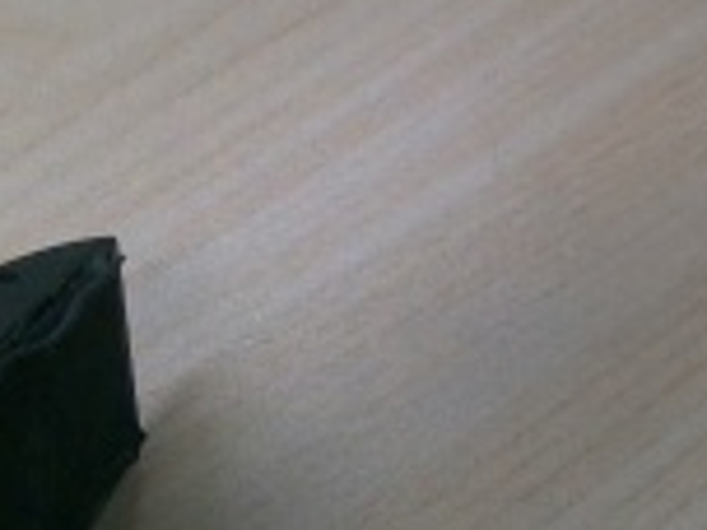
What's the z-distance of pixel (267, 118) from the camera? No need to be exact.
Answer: 13cm.
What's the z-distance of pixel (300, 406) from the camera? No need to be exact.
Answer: 11cm.
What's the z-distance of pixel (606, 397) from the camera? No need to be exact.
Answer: 11cm.
